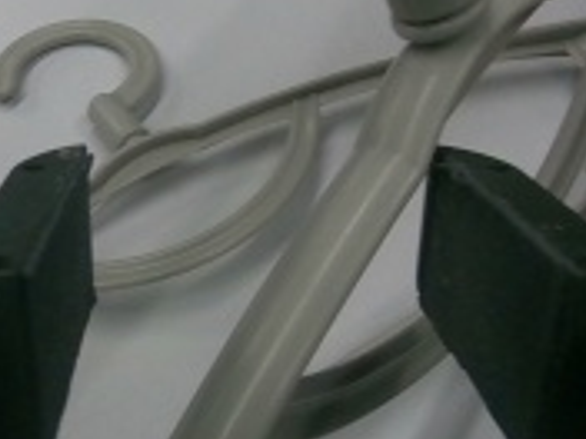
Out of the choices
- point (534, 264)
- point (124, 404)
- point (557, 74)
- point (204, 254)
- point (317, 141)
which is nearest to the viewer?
point (534, 264)

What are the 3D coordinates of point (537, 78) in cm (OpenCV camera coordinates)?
(9.1, -5.4, 28.1)

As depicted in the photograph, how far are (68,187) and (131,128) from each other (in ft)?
0.51

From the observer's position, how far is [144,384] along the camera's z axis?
7.91 inches

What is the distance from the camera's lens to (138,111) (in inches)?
10.04

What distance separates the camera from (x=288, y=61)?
0.921 feet

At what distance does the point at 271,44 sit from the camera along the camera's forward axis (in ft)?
0.94

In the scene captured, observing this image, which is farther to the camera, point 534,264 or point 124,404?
point 124,404

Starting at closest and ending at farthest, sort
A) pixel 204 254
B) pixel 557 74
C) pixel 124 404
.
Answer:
pixel 124 404, pixel 204 254, pixel 557 74

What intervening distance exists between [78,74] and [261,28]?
0.08m

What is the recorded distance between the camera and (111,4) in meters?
0.29

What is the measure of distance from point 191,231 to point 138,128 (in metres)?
0.04

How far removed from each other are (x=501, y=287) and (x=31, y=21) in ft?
0.84

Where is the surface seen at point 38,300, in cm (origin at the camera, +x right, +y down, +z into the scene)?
(-2.7, 0.9, 7.5)

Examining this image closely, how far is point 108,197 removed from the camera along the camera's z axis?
23.1cm

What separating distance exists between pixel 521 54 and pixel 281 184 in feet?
0.35

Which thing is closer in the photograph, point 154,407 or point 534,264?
point 534,264

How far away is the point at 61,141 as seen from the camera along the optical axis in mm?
249

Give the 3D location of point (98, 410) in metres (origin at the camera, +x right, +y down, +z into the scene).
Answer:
(-0.053, 0.052, 0.196)

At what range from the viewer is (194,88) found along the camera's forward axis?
0.882 feet

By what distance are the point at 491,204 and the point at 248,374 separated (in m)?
0.04

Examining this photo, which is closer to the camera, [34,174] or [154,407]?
[34,174]

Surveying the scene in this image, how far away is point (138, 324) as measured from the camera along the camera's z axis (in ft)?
0.69
